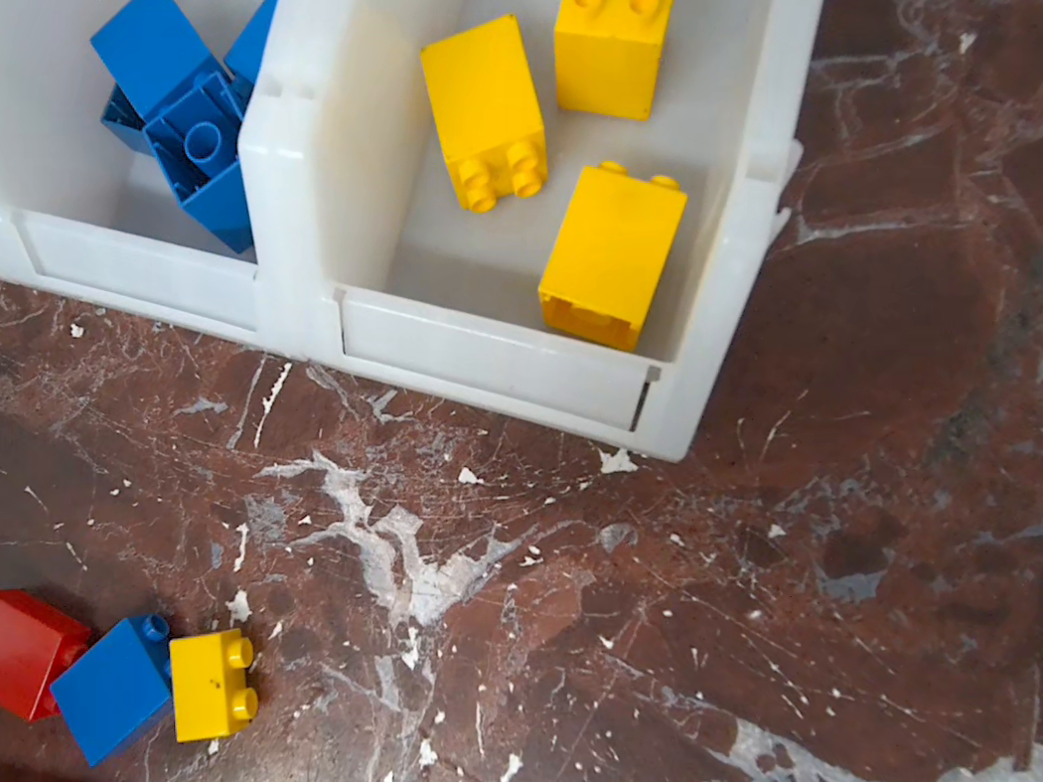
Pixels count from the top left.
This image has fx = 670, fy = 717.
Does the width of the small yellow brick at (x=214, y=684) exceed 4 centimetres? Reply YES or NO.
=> NO
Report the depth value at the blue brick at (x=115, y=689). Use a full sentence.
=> From the viewpoint of this photo, the blue brick at (x=115, y=689) is 23.4 centimetres away.
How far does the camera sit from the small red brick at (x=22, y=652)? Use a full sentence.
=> The camera sees the small red brick at (x=22, y=652) at a depth of 24.4 centimetres.
